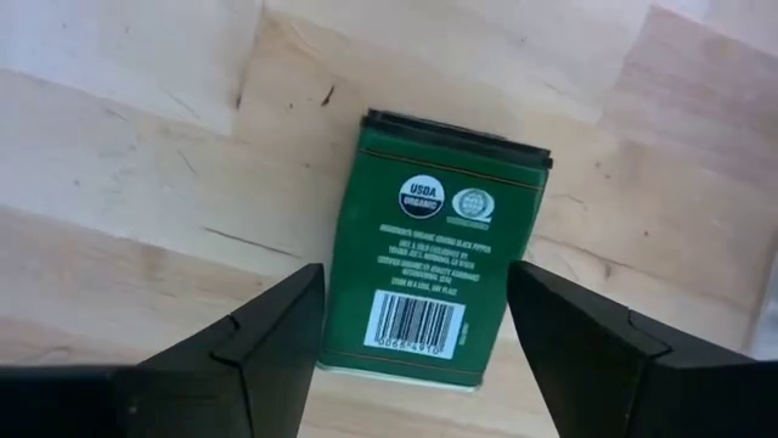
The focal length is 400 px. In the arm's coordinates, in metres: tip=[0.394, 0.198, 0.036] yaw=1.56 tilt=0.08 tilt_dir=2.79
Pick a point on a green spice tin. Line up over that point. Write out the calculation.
Green spice tin: pixel (446, 184)
Going straight down, the gripper lands at: (421, 267)
Error right in the picture: about 0.007 m
Error up in the picture: about 0.026 m
Picture right, in the arm's axes = (cos(yaw), sin(yaw)) = (cos(1.56), sin(1.56)) = (0.011, 1.000)
Picture up, in the arm's axes = (-sin(yaw), cos(yaw)) = (-1.000, 0.011)
Move = error right * picture right + error up * picture up = 0.007 * (0.011, 1.000) + 0.026 * (-1.000, 0.011) = (-0.026, 0.007) m
Goal = tip + move = (0.394, 0.198) + (-0.026, 0.007) = (0.368, 0.205) m
Length of the move = sqrt((-0.026)^2 + 0.007^2) = 0.027 m
Lined up already (within 0.02 m)? 0.027 >= 0.02, so no
